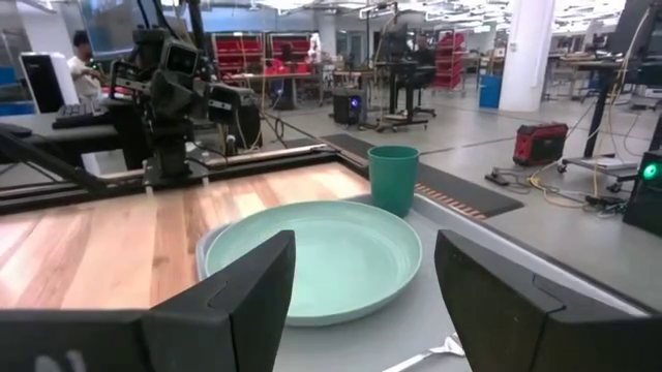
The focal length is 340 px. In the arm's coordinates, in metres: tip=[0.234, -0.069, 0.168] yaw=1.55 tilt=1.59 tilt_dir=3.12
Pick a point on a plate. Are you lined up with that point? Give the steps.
Plate: at (331, 253)
Going straight down, the gripper lands: below the picture
Gap right in the picture ≈ -0.024 m
Gap up in the picture ≈ 0.294 m
Picture right, in the arm's axes = (cos(yaw), sin(yaw)) = (cos(1.55), sin(1.55)) = (0.021, 1.000)
Picture up, in the arm's axes = (-sin(yaw), cos(yaw)) = (-1.000, 0.021)
Move = gap right × picture right + gap up × picture up = -0.024 × (0.021, 1.000) + 0.294 × (-1.000, 0.021) = (-0.295, -0.018) m
Goal = tip + move = (0.234, -0.069) + (-0.295, -0.018) = (-0.061, -0.087) m
Length of the move = √((-0.295)² + (-0.018)²) = 0.296 m
Lined up (within 0.02 m)? 0.296 ≥ 0.02, so no
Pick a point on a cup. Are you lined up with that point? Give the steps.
Cup: at (393, 178)
Going straight down, the gripper lands: below the picture
Gap right in the picture ≈ 0.071 m
Gap up in the picture ≈ 0.382 m
Picture right, in the arm's axes = (cos(yaw), sin(yaw)) = (cos(1.55), sin(1.55)) = (0.021, 1.000)
Picture up, in the arm's axes = (-sin(yaw), cos(yaw)) = (-1.000, 0.021)
Move = gap right × picture right + gap up × picture up = 0.071 × (0.021, 1.000) + 0.382 × (-1.000, 0.021) = (-0.381, 0.079) m
Goal = tip + move = (0.234, -0.069) + (-0.381, 0.079) = (-0.147, 0.010) m
Length of the move = √((-0.381)² + 0.079²) = 0.389 m
Lined up (within 0.02 m)? 0.389 ≥ 0.02, so no
